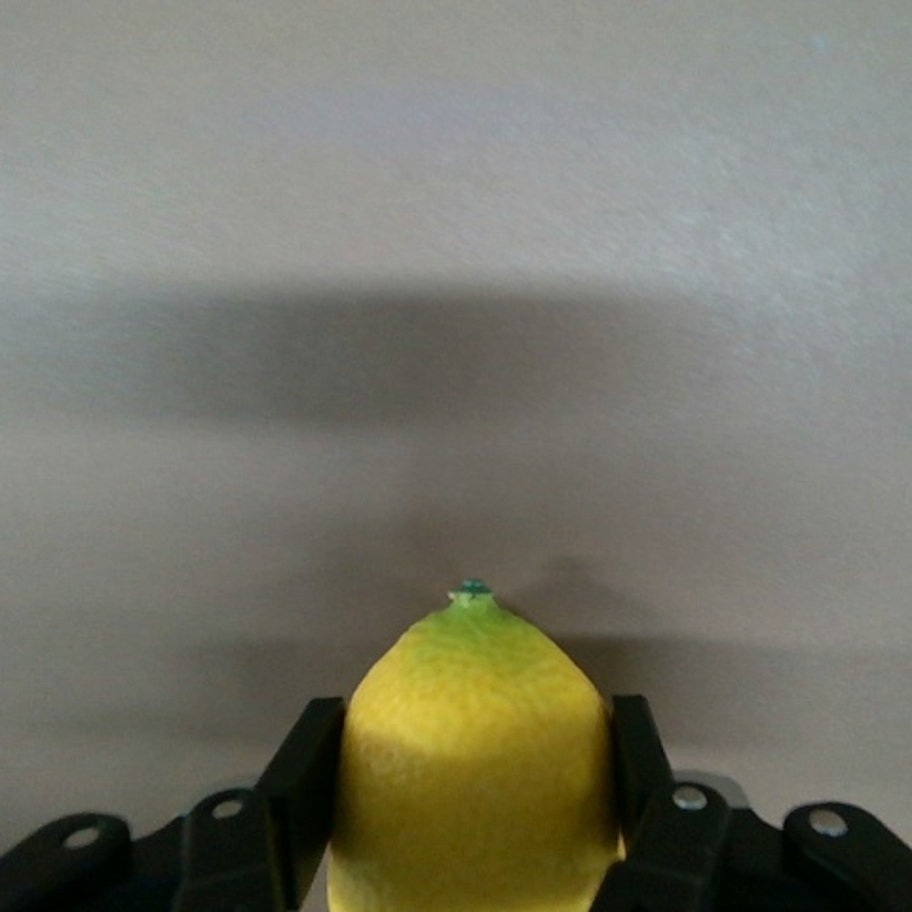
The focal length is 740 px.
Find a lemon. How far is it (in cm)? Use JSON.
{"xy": [474, 779], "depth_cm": 12.5}
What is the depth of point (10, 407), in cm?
16.7
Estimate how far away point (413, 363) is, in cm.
16.0
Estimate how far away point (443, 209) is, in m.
0.153
